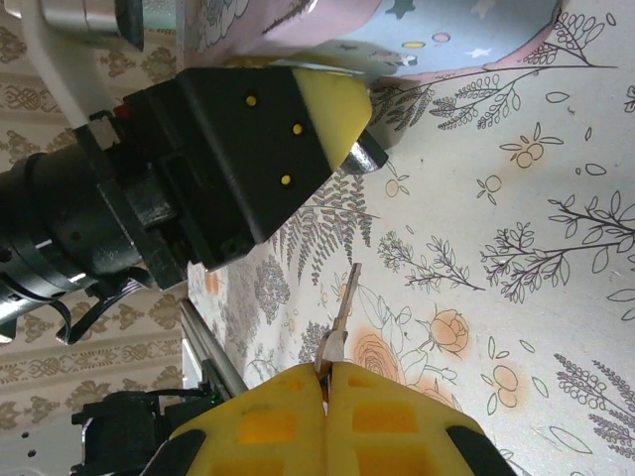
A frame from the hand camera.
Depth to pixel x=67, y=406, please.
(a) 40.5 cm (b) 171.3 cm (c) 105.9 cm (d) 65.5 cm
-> d
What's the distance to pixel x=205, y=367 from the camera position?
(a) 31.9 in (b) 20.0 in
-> b
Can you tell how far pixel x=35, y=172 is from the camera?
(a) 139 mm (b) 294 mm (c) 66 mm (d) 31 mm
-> a
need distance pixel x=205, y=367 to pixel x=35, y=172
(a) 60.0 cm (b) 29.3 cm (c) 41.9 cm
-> c
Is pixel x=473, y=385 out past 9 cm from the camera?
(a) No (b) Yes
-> b
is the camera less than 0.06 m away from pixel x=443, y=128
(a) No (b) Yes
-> a
